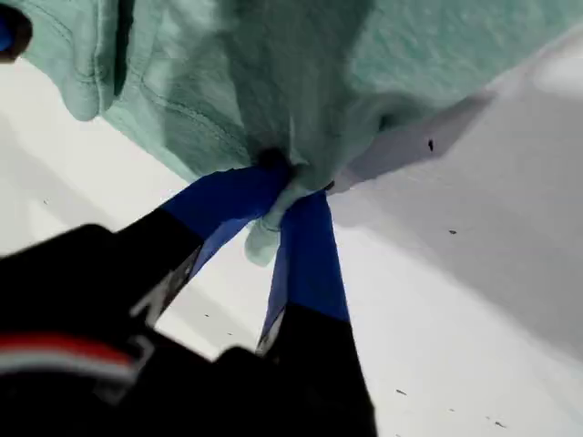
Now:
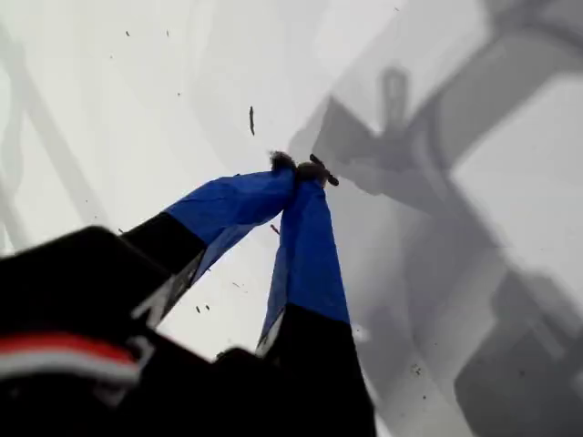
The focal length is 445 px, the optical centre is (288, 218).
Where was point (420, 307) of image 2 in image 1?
out of view
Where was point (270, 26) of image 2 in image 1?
out of view
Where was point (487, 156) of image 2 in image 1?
out of view
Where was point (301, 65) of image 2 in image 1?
out of view
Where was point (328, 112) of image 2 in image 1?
out of view
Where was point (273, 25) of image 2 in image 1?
out of view
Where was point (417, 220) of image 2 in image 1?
out of view
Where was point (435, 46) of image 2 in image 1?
out of view
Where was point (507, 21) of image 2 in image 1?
out of view
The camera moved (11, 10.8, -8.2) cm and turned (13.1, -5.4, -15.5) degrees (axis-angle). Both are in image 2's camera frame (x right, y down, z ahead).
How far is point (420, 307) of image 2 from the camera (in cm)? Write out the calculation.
In image 1: out of view, so can't triangulate
Estimated depth ≈ 15.7 cm
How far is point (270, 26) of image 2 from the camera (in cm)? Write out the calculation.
In image 1: out of view, so can't triangulate
Estimated depth ≈ 15.2 cm
